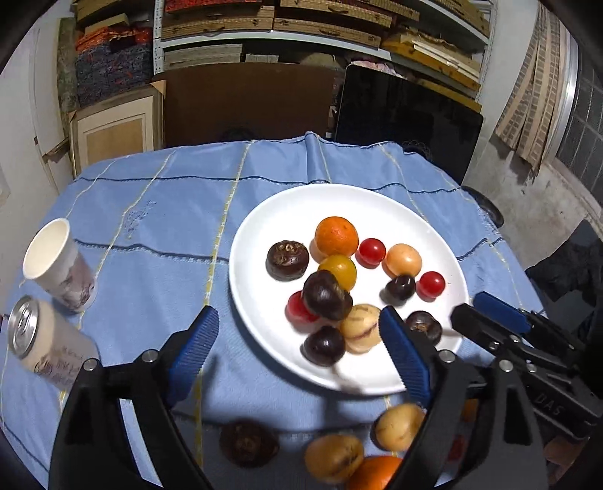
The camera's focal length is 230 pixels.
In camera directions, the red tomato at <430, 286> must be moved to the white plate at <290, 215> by 15.0 cm to the left, 7.9 cm up and 5.6 cm forward.
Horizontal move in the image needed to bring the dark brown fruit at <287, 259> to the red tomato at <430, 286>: right.
